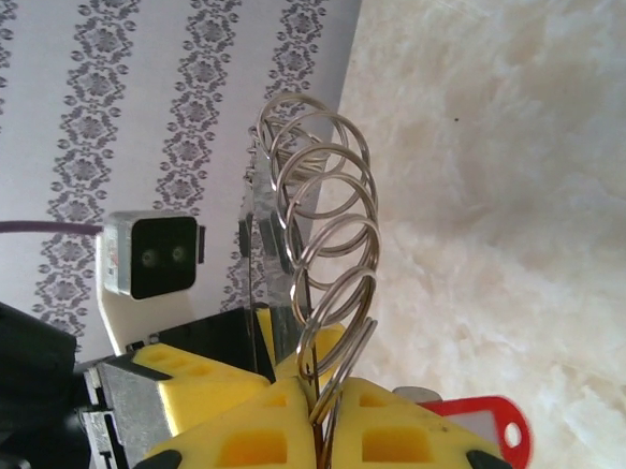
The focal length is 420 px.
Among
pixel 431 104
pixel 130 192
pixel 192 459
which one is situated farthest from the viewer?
pixel 130 192

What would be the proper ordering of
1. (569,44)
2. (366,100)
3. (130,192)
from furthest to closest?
(130,192) → (366,100) → (569,44)

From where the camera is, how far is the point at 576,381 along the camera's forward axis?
9.96 inches

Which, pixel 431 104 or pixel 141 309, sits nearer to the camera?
pixel 141 309

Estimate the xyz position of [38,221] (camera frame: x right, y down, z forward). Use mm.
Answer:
(-383, -18, 593)

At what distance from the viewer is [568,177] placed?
11.07 inches

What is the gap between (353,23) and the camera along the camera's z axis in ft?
2.33

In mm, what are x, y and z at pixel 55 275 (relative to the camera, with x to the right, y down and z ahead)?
(-371, 59, 611)

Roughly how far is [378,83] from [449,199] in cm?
23.7

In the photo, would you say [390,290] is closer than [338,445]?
No

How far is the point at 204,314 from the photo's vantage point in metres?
0.71

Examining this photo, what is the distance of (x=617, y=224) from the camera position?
0.810ft

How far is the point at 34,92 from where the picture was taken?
0.57 m

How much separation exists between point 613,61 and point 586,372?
19.8 cm

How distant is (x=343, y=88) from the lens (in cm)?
72.2

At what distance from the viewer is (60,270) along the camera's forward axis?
613 mm

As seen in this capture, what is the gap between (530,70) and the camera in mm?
327

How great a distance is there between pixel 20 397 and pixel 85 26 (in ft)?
1.75

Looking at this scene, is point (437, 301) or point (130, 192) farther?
point (130, 192)

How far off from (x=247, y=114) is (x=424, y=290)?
16.65 inches

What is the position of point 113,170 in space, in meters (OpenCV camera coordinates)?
(-0.290, -0.093, 0.620)

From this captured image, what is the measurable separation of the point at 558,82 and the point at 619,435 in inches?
9.25

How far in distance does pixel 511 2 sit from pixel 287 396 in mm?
400
